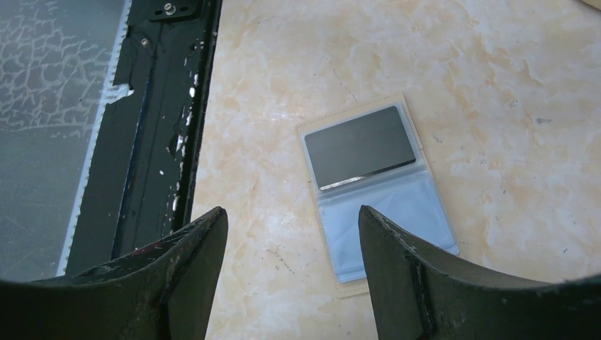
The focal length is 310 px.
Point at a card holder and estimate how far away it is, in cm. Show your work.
Pixel: (340, 280)
Endpoints: (317, 212), (432, 176)
Apparent size = √((432 - 317)² + (212 - 176)²) = 121 px
True size ≈ 10.0 cm
Distance from the camera = focal length · true size / apparent size = 310 · 10.0 / 121 = 25.6 cm
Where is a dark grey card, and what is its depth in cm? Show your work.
Pixel: (359, 146)
Endpoints: (311, 164), (406, 133)
Apparent size = √((406 - 311)² + (164 - 133)²) = 100 px
True size ≈ 8.5 cm
Distance from the camera = focal length · true size / apparent size = 310 · 8.5 / 100 = 26.4 cm
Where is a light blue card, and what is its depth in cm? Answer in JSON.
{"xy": [412, 206], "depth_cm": 24.6}
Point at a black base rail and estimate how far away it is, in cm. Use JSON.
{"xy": [152, 106], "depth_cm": 34.5}
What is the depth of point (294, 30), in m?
0.330
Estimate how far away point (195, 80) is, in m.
0.344
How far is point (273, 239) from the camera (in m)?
0.275
